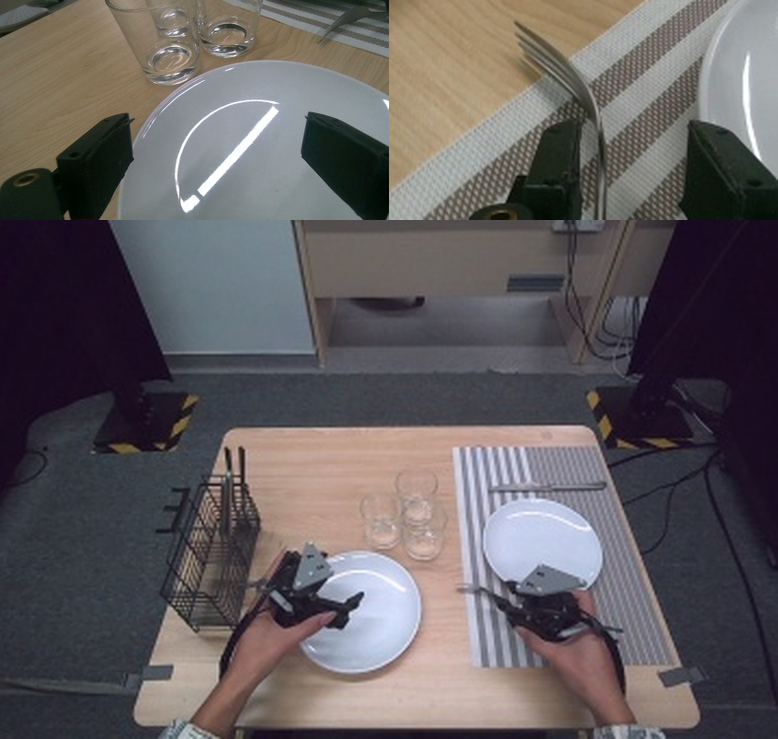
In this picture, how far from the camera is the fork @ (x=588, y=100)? approximately 5.5 inches
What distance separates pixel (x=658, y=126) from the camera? approximately 5.8 inches
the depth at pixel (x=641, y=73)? approximately 6.3 inches
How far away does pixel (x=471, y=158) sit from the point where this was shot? approximately 5.3 inches
